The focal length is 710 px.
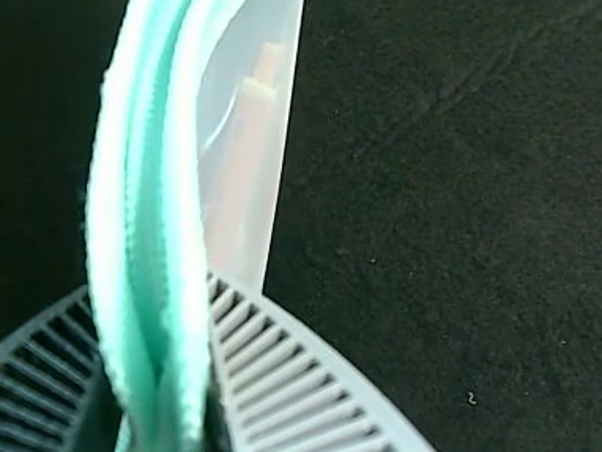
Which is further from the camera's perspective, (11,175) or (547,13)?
(547,13)

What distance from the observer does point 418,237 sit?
0.314m

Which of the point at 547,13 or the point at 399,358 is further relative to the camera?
the point at 547,13

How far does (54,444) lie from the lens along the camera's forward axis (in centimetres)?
8.9

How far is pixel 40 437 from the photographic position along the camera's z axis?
9.0 cm

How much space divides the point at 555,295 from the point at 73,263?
198mm

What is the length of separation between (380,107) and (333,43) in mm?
41

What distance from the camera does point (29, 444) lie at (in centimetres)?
8.8

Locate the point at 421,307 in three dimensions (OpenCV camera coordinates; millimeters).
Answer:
(48, 33, 303)

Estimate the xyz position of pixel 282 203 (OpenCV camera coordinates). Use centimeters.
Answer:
(-0.8, -0.9, 31.0)

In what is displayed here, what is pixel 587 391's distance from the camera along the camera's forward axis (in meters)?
0.302

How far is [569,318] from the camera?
1.020 ft

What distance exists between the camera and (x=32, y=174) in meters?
0.299

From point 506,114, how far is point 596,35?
2.76 inches

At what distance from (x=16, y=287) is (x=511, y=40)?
258 mm

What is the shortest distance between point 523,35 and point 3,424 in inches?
13.04

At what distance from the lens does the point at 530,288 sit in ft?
1.027

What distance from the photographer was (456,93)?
344 millimetres

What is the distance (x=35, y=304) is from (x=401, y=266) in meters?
0.150

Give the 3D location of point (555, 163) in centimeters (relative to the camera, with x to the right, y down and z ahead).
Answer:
(11.2, -2.9, 33.7)
